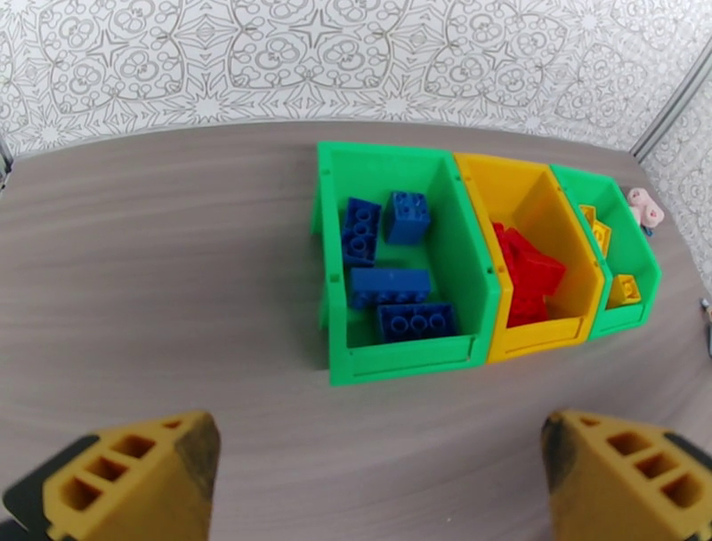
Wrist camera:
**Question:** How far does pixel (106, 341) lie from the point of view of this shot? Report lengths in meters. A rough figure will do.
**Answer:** Roughly 0.24 meters from the viewpoint.

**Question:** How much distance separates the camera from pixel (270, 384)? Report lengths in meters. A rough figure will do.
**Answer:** That's 0.26 meters.

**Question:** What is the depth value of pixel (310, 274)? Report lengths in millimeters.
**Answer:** Depth: 314 millimeters.

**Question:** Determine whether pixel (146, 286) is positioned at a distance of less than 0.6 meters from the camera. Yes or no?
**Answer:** Yes

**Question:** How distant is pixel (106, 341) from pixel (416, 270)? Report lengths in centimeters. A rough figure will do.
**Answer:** About 27 centimeters apart.

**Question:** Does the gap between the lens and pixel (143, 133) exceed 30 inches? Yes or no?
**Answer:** No

